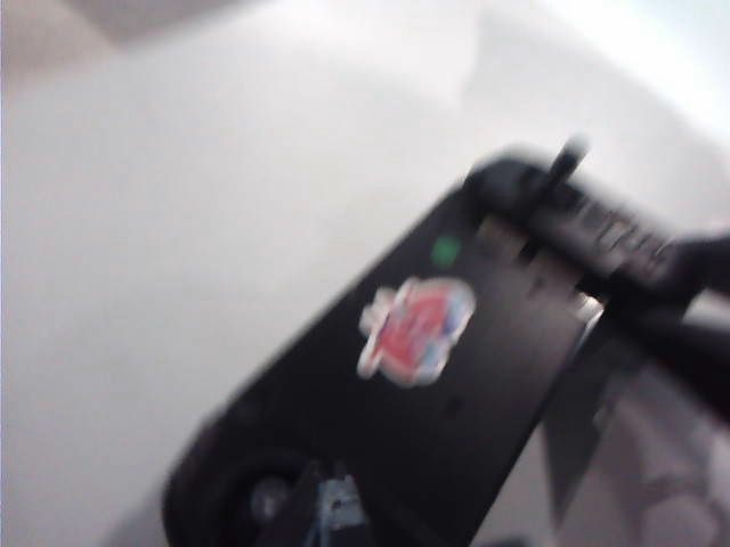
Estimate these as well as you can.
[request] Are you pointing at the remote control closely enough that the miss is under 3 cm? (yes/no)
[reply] no
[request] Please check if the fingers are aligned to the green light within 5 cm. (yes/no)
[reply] yes
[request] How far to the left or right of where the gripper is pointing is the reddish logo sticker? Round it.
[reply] Measured left/right from the fingertips, the reddish logo sticker sits 2 cm right.
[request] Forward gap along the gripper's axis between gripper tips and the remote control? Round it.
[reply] The along-axis distance from the fingertips to the remote control works out to 8 cm.
